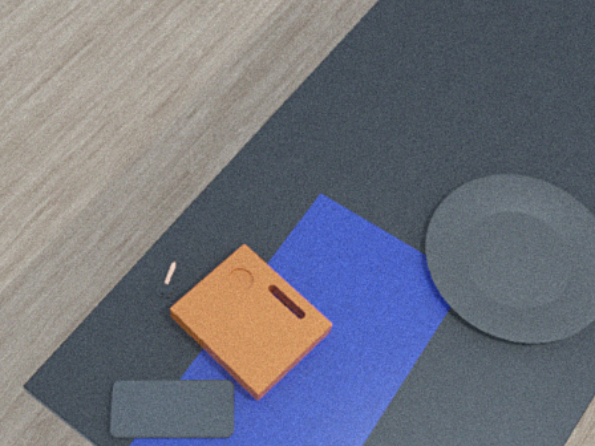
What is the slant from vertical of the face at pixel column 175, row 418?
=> 90°
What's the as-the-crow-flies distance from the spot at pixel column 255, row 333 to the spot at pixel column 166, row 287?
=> 14 centimetres
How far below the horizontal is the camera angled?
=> 61°
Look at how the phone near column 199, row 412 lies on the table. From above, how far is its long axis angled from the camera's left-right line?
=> 2°
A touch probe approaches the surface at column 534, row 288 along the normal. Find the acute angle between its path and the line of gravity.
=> 0°
